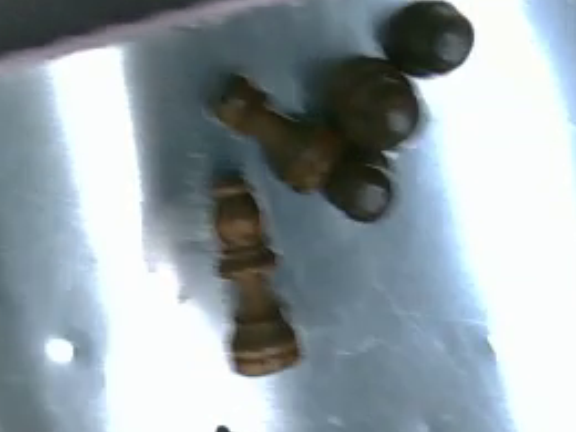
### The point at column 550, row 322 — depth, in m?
0.21

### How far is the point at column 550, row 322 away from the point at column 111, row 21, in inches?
5

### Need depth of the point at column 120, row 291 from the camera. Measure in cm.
20

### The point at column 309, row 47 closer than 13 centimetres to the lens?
No.

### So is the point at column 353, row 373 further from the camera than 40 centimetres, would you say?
No.

